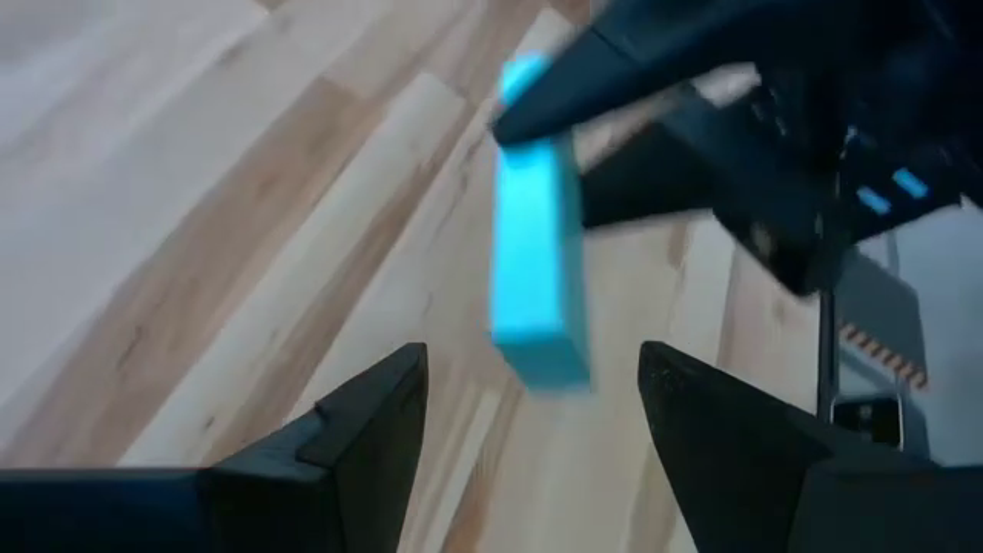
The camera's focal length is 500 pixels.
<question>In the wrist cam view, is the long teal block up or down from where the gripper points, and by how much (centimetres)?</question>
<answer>up 1.4</answer>
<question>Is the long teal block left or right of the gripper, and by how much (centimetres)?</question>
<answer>left 0.1</answer>
